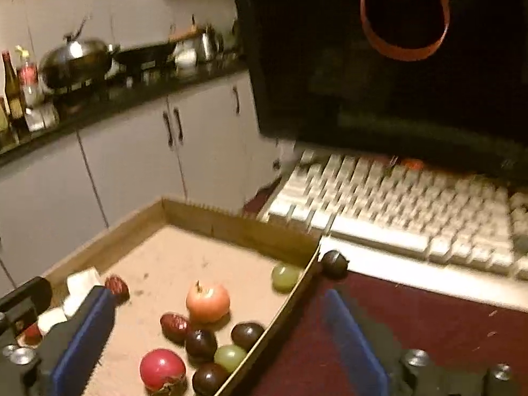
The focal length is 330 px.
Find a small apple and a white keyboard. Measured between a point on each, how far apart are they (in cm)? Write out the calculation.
Small apple: pixel (207, 302), depth ≈ 24.9 cm
White keyboard: pixel (436, 216), depth ≈ 29.5 cm
Offset in the image plane ≈ 24.8 cm
Depth offset = 29.5 - 24.9 = 4.6 cm
Straight-line distance = sqrt(offset in the image plane^2 + depth offset^2) = sqrt(24.8^2 + 4.6^2) = 25.2 cm
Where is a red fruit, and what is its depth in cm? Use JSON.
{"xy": [161, 369], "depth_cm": 19.4}
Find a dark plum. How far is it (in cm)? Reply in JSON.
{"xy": [333, 265], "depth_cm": 29.0}
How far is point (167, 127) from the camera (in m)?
1.201
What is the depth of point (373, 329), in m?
0.082
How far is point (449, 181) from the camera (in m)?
0.324
